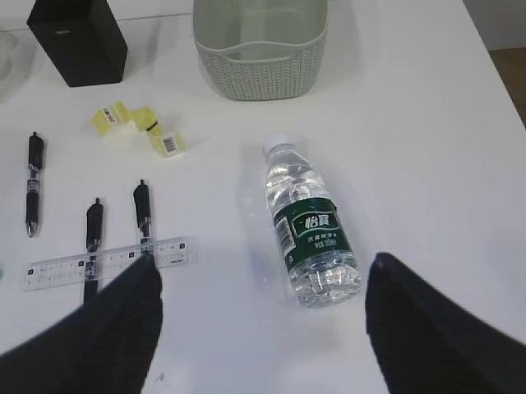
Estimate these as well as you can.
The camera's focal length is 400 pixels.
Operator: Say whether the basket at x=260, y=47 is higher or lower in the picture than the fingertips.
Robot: The basket at x=260, y=47 is higher in the picture.
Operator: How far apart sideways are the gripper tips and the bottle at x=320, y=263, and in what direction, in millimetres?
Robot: It's 52 millimetres to the right.
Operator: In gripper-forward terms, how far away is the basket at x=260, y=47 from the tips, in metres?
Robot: Something like 0.344 metres.
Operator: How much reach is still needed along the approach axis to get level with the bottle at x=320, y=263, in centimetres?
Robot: Approx. 17.1 centimetres.
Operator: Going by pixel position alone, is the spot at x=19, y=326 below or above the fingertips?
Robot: In the shot, the spot at x=19, y=326 is below the fingertips.
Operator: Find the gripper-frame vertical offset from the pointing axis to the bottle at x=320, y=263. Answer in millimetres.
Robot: Shift 123 millimetres down.
